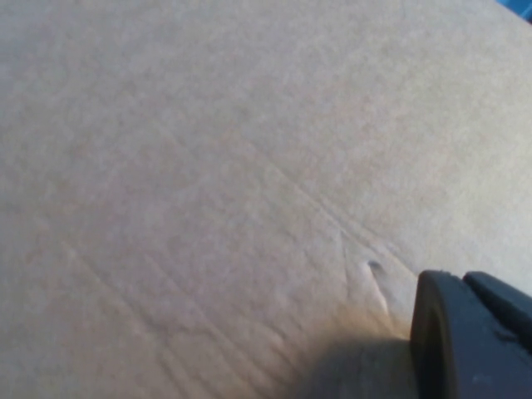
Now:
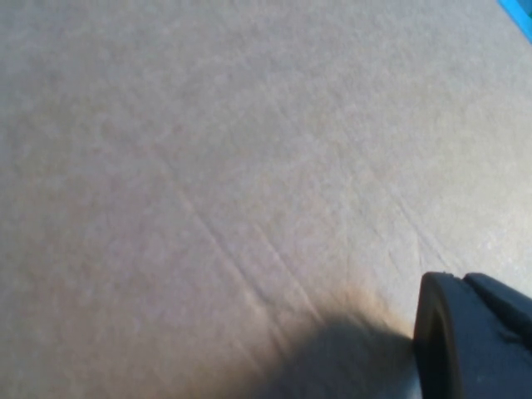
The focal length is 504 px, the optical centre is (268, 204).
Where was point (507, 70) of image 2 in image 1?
[458, 32]
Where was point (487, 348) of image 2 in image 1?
on the gripper
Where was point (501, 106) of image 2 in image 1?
[454, 73]
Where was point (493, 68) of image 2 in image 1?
[441, 36]
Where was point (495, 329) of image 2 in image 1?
on the gripper
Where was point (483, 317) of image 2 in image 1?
on the gripper
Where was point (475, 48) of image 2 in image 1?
[418, 23]
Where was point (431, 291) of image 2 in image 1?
on the gripper
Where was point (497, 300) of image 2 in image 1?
on the gripper
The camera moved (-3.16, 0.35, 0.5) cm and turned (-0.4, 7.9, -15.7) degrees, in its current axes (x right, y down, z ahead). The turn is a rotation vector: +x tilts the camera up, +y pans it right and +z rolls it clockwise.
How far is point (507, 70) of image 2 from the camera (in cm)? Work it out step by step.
In image 1: (458, 32)
Lens distortion: small
With the camera's turn undone = (458, 32) rotated by (0.4, -7.9, 15.7) degrees = (421, 82)
Parallax in x = 421 - 507 = -86 px
Pixels from centre = 421 - 268 = 153 px
Depth = (focal length * move right - pixels from centre * move ahead) / parallax = (504 * (-3.16) - 153 * 0.5) / (-86) = (-1592.64 - 76.5) / (-86) = -1669.14 / (-86) = 19.4 cm
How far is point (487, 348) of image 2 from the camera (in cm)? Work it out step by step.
In image 1: it moves with the camera, so can't triangulate
Estimated depth: about 8.4 cm
